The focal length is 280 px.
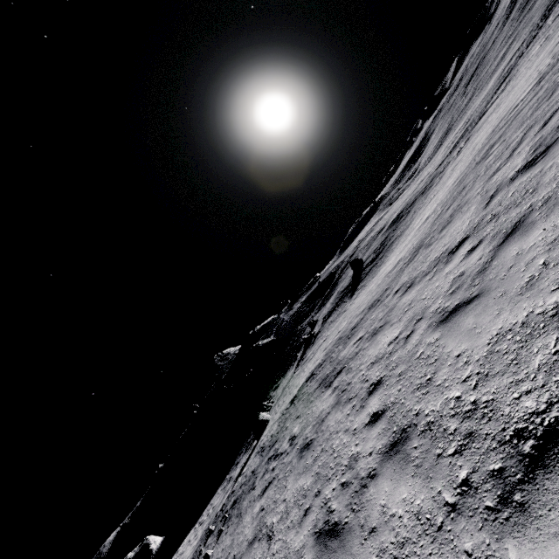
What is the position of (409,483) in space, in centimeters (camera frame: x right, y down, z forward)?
(155, 244, 334)

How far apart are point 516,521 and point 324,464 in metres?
4.62

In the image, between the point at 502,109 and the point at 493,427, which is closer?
the point at 493,427

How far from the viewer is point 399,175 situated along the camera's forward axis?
6869 centimetres

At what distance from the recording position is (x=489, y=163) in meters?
9.45

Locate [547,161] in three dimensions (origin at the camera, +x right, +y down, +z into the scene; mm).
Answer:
(5242, -2317, 5473)

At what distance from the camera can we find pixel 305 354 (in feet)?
94.3

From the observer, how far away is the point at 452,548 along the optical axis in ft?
7.82

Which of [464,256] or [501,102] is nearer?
[464,256]

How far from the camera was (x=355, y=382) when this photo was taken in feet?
25.1

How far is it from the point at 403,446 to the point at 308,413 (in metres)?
7.06

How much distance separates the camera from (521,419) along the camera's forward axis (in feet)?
8.36

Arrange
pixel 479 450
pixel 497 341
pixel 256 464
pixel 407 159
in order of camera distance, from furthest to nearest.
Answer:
pixel 407 159, pixel 256 464, pixel 497 341, pixel 479 450

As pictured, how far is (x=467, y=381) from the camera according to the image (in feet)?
11.6

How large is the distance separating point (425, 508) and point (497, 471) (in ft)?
2.99

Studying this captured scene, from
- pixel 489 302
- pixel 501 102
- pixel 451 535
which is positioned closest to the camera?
pixel 451 535

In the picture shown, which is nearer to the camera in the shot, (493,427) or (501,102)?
(493,427)

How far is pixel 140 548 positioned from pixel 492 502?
46.3 metres

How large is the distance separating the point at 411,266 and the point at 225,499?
60.8 feet

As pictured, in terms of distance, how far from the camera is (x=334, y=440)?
6.40 meters

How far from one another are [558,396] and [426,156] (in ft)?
172

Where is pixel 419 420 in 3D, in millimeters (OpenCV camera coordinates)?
(1971, 1983, 3930)

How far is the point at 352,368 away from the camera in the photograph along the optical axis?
8.89 metres
